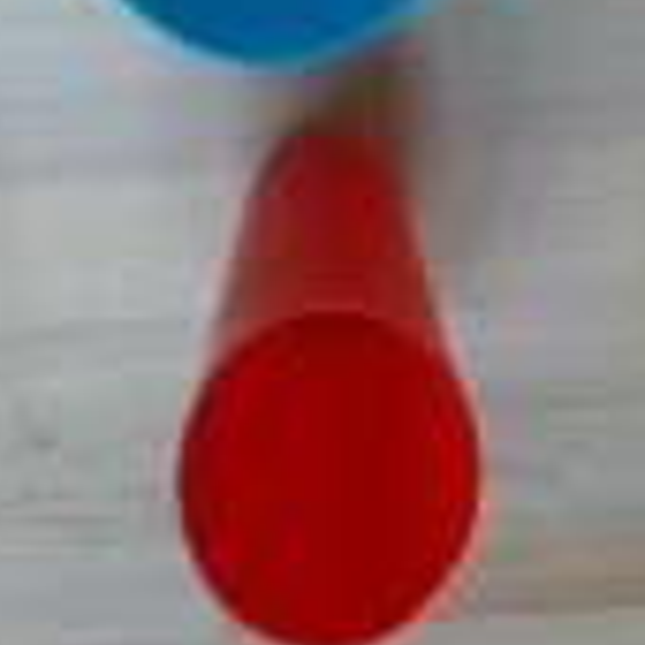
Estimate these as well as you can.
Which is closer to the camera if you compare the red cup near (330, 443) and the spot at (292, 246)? the spot at (292, 246)
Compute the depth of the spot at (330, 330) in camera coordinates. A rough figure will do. 29 cm
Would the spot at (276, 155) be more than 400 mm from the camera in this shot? no
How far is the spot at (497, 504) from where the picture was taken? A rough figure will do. 33 cm
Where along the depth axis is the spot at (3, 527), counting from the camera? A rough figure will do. 33 cm
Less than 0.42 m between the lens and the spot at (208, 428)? yes
